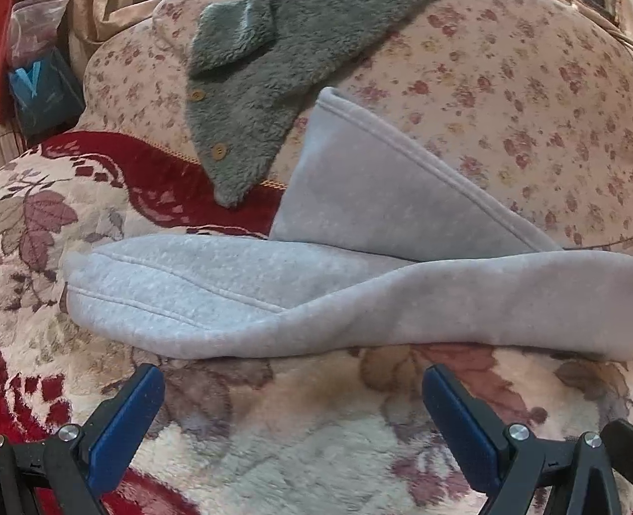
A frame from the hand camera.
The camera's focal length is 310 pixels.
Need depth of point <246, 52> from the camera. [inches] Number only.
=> 15.6
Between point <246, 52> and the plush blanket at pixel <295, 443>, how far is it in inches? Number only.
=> 20.0
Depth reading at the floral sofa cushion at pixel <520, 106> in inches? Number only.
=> 14.6
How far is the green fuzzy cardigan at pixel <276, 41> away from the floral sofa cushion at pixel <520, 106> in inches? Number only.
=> 16.0
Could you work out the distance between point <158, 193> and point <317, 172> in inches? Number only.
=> 11.9
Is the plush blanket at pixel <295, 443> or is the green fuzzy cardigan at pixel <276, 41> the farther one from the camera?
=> green fuzzy cardigan
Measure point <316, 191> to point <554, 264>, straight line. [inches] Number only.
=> 8.7
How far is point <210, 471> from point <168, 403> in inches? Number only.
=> 2.3
